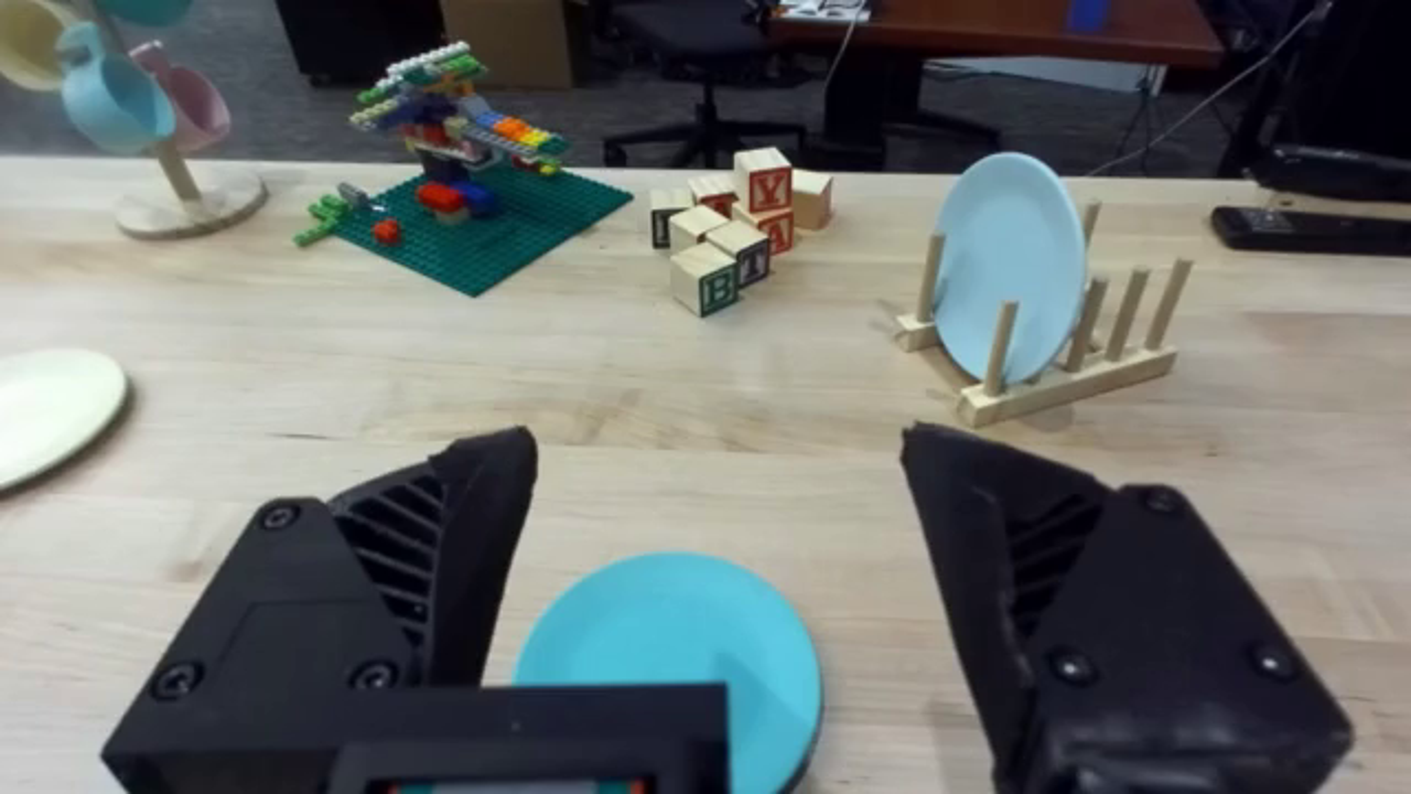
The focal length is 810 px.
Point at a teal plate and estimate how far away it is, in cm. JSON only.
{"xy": [666, 664], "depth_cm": 30.6}
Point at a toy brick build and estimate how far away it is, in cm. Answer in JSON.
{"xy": [453, 164], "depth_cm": 58.5}
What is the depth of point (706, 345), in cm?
46.7
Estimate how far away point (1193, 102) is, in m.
2.88
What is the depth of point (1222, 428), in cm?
40.9
